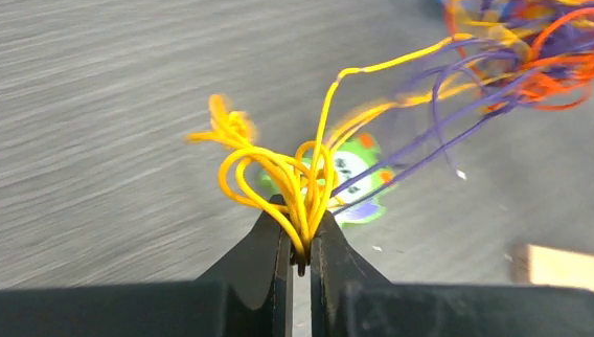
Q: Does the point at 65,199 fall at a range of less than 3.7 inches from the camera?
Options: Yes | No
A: No
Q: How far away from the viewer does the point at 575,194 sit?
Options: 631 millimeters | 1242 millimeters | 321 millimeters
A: 321 millimeters
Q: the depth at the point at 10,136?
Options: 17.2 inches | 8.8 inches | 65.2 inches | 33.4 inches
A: 8.8 inches
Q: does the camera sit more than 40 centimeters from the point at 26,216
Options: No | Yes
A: No
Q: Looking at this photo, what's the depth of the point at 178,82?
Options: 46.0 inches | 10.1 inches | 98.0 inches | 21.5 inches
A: 10.1 inches
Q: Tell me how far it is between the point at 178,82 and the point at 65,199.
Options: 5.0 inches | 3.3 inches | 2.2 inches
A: 3.3 inches
